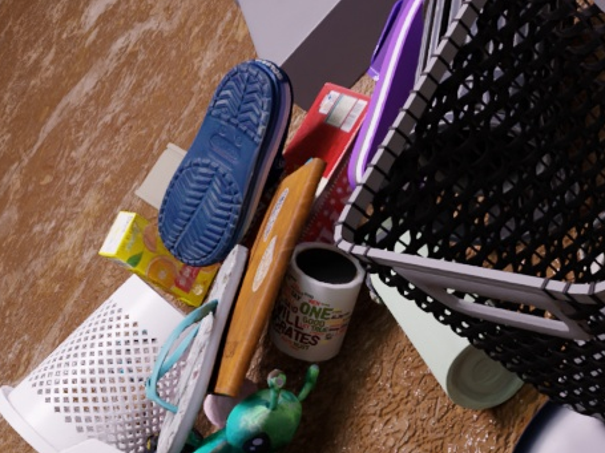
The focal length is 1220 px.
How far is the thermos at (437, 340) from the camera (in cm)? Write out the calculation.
Opposite edges: (366, 281), (516, 391)
Real size parallel to the image plane ~ 16.3 cm
Apparent size = sqrt((516 - 366)**2 + (391 - 281)**2) = 186 px
Depth = focal length * real size / apparent size = 1220 * 16.3 / 186 = 106.9 cm
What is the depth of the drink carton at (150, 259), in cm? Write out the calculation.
Opposite edges: (109, 229), (209, 290)
Real size parallel to the image plane ~ 13.8 cm
Apparent size = sqrt((209 - 109)**2 + (290 - 229)**2) = 117 px
Depth = focal length * real size / apparent size = 1220 * 13.8 / 117 = 143.9 cm
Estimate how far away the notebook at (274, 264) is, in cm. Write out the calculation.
Opposite edges: (310, 158), (222, 396)
Real size parallel to the image plane ~ 24.9 cm
Apparent size = sqrt((310 - 222)**2 + (396 - 158)**2) = 254 px
Depth = focal length * real size / apparent size = 1220 * 24.9 / 254 = 119.6 cm
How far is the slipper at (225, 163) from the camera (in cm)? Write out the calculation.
Opposite edges: (277, 64), (184, 264)
Real size parallel to the image plane ~ 23.6 cm
Apparent size = sqrt((277 - 184)**2 + (264 - 64)**2) = 221 px
Depth = focal length * real size / apparent size = 1220 * 23.6 / 221 = 130.3 cm
